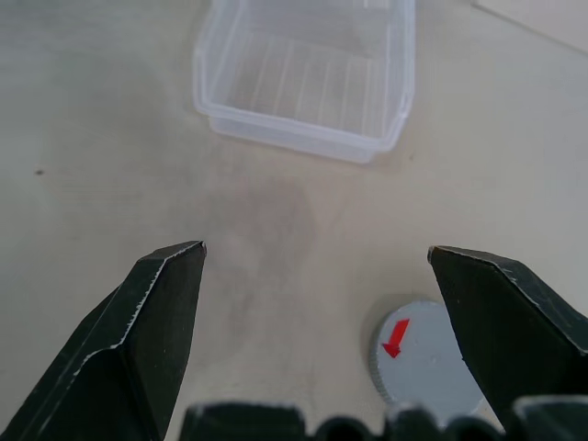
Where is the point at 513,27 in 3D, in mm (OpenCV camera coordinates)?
(184, -158, 294)

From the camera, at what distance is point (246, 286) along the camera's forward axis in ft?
0.559

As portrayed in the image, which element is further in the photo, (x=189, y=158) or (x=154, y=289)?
(x=189, y=158)

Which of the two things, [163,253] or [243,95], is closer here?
[163,253]

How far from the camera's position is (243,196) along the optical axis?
19.2cm

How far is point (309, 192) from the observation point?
19.8cm

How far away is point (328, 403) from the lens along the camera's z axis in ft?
0.501

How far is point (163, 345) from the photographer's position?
0.229ft

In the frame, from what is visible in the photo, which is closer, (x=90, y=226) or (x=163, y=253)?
(x=163, y=253)

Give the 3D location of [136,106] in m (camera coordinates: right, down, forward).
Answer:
(-0.087, -0.065, 0.205)

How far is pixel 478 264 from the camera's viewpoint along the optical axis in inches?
3.12

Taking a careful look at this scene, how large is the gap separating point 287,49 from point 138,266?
0.215 meters

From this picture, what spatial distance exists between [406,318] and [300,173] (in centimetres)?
9.3

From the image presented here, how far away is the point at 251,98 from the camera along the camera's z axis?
0.222 m

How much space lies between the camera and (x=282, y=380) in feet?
0.504

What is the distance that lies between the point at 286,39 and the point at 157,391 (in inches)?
9.52

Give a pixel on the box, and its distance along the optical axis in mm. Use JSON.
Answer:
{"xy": [309, 77], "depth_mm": 237}

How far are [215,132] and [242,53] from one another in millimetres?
67
